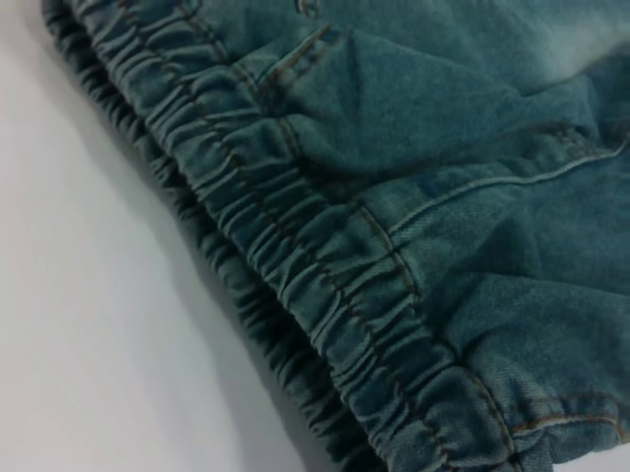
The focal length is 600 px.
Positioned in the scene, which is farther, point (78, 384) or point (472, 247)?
point (472, 247)

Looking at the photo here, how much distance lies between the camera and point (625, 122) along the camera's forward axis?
315mm

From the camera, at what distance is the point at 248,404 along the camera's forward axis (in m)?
0.192

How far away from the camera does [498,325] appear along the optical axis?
203 mm

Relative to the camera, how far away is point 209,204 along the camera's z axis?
191 millimetres

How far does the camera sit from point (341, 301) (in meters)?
0.185

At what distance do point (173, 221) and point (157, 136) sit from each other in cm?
3.0

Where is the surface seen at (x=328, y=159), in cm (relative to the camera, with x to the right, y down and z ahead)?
(0.7, -2.7, 20.4)

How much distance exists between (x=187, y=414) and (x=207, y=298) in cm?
3.8

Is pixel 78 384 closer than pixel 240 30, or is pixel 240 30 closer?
pixel 78 384

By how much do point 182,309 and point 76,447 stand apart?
0.050 metres

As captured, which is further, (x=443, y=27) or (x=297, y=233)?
(x=443, y=27)

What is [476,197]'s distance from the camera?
22.5 centimetres

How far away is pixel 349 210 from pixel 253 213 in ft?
0.107

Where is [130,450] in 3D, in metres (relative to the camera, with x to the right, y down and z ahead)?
(-0.050, 0.060, 0.172)

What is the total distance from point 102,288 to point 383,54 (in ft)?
0.440

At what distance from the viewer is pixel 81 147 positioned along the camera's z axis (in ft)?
0.662

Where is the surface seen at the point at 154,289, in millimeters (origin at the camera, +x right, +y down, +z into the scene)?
(-49, 16, 194)

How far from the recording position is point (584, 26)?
1.251 ft

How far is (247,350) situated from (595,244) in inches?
6.11

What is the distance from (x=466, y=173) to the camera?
0.762 feet

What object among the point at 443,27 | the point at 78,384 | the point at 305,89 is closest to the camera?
the point at 78,384

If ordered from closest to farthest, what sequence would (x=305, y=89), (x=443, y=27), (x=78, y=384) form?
1. (x=78, y=384)
2. (x=305, y=89)
3. (x=443, y=27)
